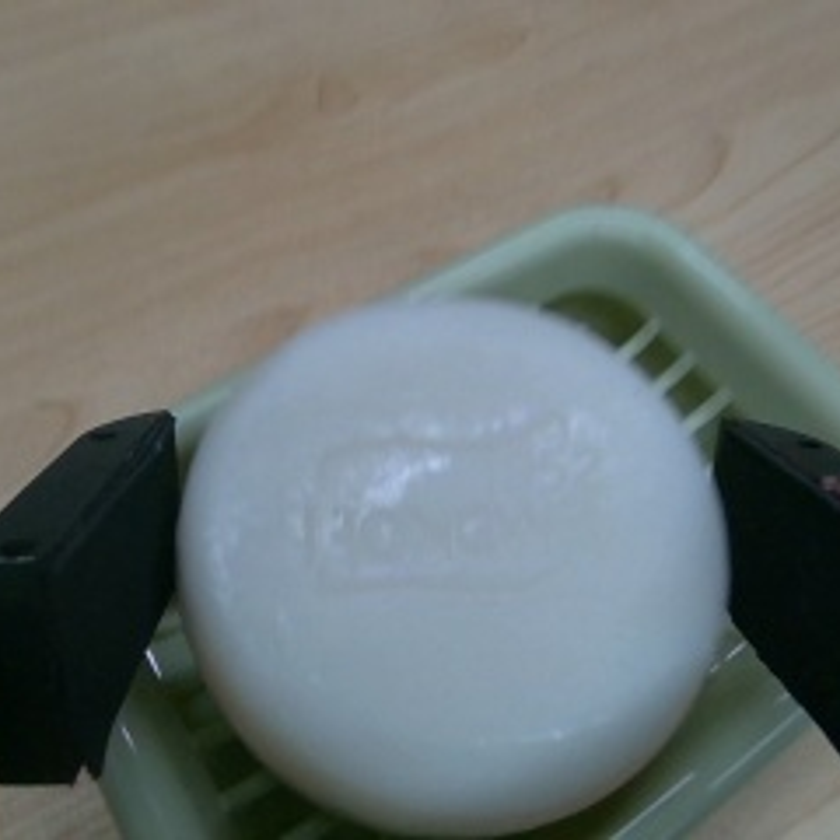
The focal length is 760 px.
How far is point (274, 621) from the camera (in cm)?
7.0
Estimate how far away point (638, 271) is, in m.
0.134
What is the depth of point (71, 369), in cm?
15.4
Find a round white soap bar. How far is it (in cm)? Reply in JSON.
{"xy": [453, 568], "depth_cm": 7.1}
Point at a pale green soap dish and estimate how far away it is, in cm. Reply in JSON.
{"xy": [600, 264], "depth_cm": 13.6}
